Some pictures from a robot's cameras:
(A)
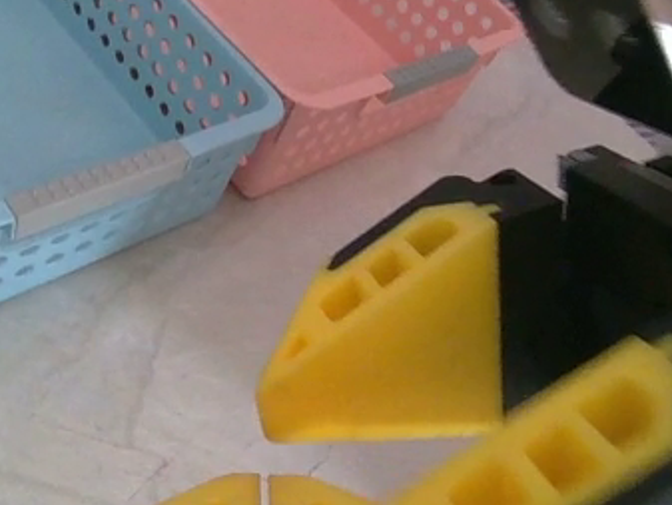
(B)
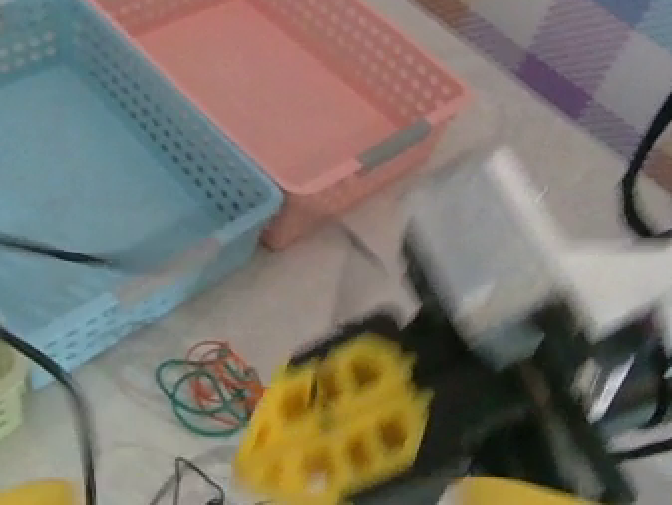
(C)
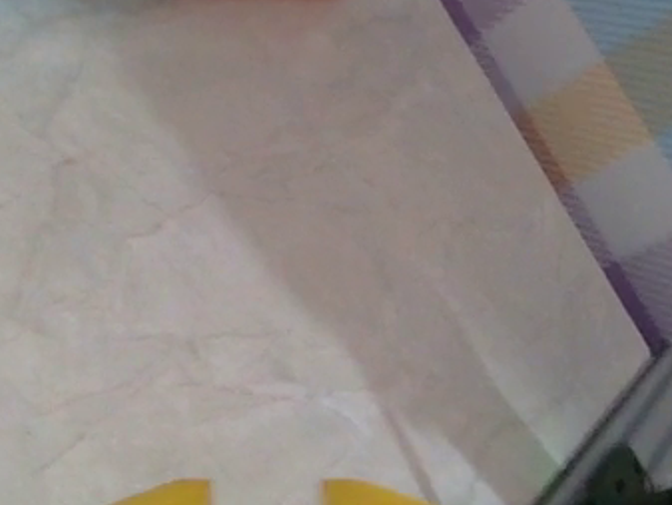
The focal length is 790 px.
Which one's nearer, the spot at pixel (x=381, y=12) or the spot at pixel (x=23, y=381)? the spot at pixel (x=23, y=381)
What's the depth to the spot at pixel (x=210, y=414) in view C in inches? 14.0 inches
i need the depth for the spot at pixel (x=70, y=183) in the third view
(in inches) 14.0 inches
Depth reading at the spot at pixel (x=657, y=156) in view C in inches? 29.4 inches
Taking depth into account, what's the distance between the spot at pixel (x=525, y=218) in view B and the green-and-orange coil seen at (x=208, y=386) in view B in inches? 15.2 inches
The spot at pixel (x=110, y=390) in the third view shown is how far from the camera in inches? 12.8 inches
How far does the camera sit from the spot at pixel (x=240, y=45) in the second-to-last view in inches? 29.5 inches
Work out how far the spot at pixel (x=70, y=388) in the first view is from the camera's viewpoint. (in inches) 12.8 inches
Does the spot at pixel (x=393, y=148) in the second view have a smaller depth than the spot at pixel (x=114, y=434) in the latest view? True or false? false
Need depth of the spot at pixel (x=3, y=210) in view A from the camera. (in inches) 10.4 inches
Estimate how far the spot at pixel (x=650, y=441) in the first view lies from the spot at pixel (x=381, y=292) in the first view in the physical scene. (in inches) 2.5 inches
